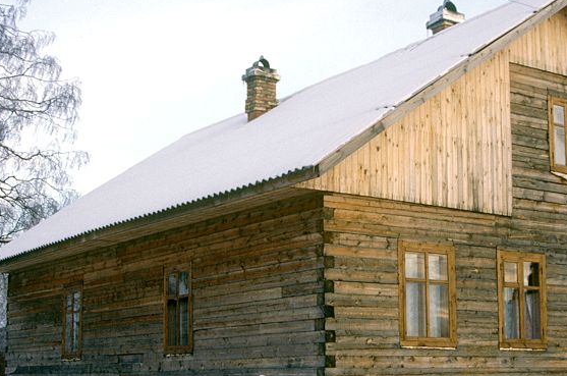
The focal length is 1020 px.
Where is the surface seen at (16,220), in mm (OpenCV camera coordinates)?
(-8139, 1010, 31624)

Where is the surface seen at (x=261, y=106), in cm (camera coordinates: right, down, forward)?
(-51, -189, 2387)

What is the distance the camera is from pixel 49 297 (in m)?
23.9

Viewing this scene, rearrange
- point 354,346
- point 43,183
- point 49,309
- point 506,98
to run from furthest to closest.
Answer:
point 43,183
point 49,309
point 506,98
point 354,346

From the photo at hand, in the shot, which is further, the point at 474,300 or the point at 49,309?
the point at 49,309

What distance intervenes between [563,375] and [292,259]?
19.1 ft

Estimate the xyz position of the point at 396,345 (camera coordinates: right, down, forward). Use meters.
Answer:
(1.73, 2.42, 15.44)

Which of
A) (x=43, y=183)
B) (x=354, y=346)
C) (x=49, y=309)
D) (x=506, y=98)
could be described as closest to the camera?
(x=354, y=346)

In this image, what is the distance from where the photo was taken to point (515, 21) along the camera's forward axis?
17335 millimetres

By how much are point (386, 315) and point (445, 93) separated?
12.8 feet

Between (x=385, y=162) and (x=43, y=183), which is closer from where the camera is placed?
(x=385, y=162)

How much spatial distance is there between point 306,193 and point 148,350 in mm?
5802

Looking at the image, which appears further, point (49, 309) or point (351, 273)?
point (49, 309)

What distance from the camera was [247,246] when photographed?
16.6 m

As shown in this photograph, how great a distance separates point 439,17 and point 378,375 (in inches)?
389

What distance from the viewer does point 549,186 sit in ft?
59.7

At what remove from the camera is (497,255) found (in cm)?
1711

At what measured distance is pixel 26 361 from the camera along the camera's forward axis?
24795 mm

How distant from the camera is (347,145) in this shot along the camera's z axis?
14.4 m

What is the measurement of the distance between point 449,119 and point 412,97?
4.77 ft

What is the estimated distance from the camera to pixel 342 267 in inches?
591

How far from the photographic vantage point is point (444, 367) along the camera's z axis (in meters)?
16.0

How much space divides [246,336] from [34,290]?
33.4ft
